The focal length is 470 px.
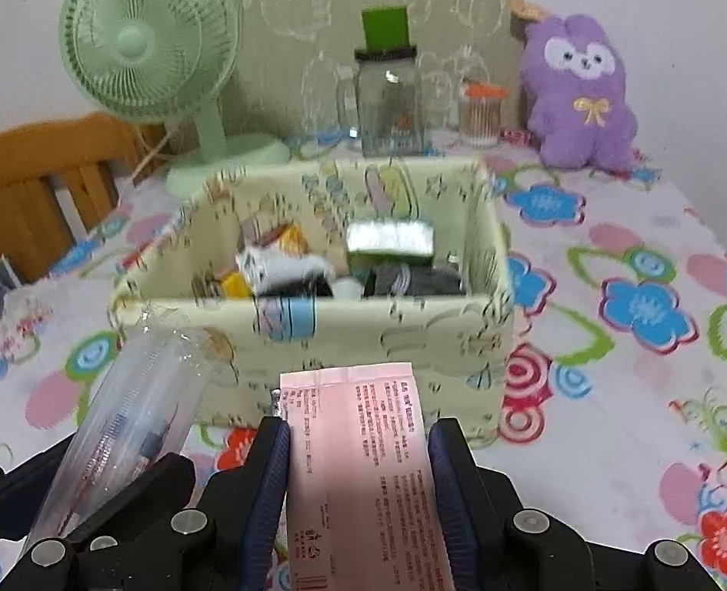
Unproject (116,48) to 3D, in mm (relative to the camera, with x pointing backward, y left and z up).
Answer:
(-388, 250, 254)

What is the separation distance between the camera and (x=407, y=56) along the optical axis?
0.47 metres

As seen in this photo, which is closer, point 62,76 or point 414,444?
point 414,444

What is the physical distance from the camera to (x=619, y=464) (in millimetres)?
214

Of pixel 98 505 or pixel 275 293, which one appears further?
pixel 275 293

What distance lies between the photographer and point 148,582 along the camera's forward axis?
0.06 m

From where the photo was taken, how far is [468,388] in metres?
0.21

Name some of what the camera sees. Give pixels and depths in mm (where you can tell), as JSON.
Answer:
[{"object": "floral tablecloth", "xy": [633, 439], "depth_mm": 224}, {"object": "pale yellow fabric box", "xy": [401, 346], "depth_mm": 198}, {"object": "clear pack", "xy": [132, 416]}, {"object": "flat pink packet", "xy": [367, 523], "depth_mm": 104}]

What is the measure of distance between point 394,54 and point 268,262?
31.4cm

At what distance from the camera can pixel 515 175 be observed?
1.613ft

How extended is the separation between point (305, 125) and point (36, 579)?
68.1 cm

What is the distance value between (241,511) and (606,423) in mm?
226

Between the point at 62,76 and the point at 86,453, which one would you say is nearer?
the point at 86,453

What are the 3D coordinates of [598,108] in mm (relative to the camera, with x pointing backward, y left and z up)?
(-460, -265, 213)

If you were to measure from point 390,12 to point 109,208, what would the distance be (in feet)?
1.95

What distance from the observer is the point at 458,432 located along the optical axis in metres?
0.11

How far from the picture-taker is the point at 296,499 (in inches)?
4.29

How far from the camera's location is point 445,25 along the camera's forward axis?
55.0cm
